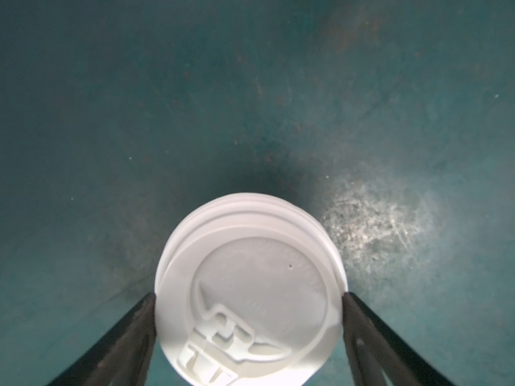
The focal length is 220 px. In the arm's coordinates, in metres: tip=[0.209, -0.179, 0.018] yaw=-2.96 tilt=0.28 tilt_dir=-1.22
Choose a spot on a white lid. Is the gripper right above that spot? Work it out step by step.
White lid: pixel (254, 253)
Going straight down, the gripper lands at: (249, 309)
Error right in the picture ≈ 0.002 m
Error up in the picture ≈ 0.030 m
Picture right, in the arm's axes = (cos(yaw), sin(yaw)) = (cos(-2.96), sin(-2.96)) = (-0.984, -0.181)
Picture up, in the arm's axes = (-sin(yaw), cos(yaw)) = (0.181, -0.984)
Move = error right · picture right + error up · picture up = 0.002 · (-0.984, -0.181) + 0.030 · (0.181, -0.984) = (0.003, -0.030) m
Target = tip + move = (0.209, -0.179) + (0.003, -0.030) = (0.212, -0.209) m
Length of the move = √(0.003² + (-0.030)²) = 0.030 m
Lined up (within 0.02 m)? 0.030 ≥ 0.02, so no
